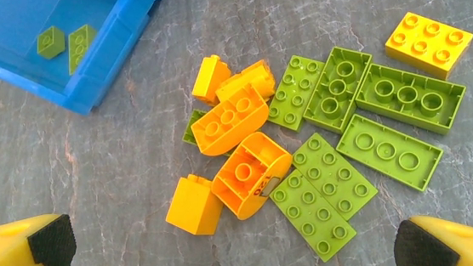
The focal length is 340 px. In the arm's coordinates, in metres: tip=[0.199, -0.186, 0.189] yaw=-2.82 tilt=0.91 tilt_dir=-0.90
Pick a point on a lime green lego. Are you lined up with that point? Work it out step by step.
Lime green lego: pixel (324, 229)
Where the gripper would land if lowered vertically: (336, 236)
Offset right in the picture ≈ -0.008 m
Offset up in the picture ≈ 0.005 m
Picture right, in the arm's axes = (cos(yaw), sin(yaw)) = (cos(-2.82), sin(-2.82)) = (-0.949, -0.316)
Picture up, in the arm's axes = (-sin(yaw), cos(yaw)) = (0.316, -0.949)
Move = offset right · picture right + offset up · picture up = -0.008 · (-0.949, -0.316) + 0.005 · (0.316, -0.949) = (0.009, -0.002) m
Goal = tip + move = (0.199, -0.186) + (0.009, -0.002) = (0.208, -0.188) m
Length of the move = √(0.009² + (-0.002)²) = 0.009 m
Lined up (within 0.02 m)? 0.009 < 0.02, so yes
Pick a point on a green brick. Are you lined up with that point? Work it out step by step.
Green brick: pixel (347, 190)
Where the gripper would land if lowered vertically: (336, 236)
Offset right in the picture ≈ 0.012 m
Offset up in the picture ≈ 0.032 m
Picture right, in the arm's axes = (cos(yaw), sin(yaw)) = (cos(-2.82), sin(-2.82)) = (-0.949, -0.316)
Picture up, in the arm's axes = (-sin(yaw), cos(yaw)) = (0.316, -0.949)
Move = offset right · picture right + offset up · picture up = 0.012 · (-0.949, -0.316) + 0.032 · (0.316, -0.949) = (-0.001, -0.034) m
Goal = tip + move = (0.199, -0.186) + (-0.001, -0.034) = (0.198, -0.220) m
Length of the move = √((-0.001)² + (-0.034)²) = 0.034 m
Lined up (within 0.02 m)? 0.034 ≥ 0.02, so no
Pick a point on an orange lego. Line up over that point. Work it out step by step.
Orange lego: pixel (258, 165)
Where the gripper would land if lowered vertically: (336, 236)
Offset right in the picture ≈ -0.049 m
Offset up in the picture ≈ 0.052 m
Picture right, in the arm's axes = (cos(yaw), sin(yaw)) = (cos(-2.82), sin(-2.82)) = (-0.949, -0.316)
Picture up, in the arm's axes = (-sin(yaw), cos(yaw)) = (0.316, -0.949)
Move = offset right · picture right + offset up · picture up = -0.049 · (-0.949, -0.316) + 0.052 · (0.316, -0.949) = (0.063, -0.034) m
Goal = tip + move = (0.199, -0.186) + (0.063, -0.034) = (0.262, -0.220) m
Length of the move = √(0.063² + (-0.034)²) = 0.072 m
Lined up to begin with (within 0.02 m)? 0.072 ≥ 0.02, so no
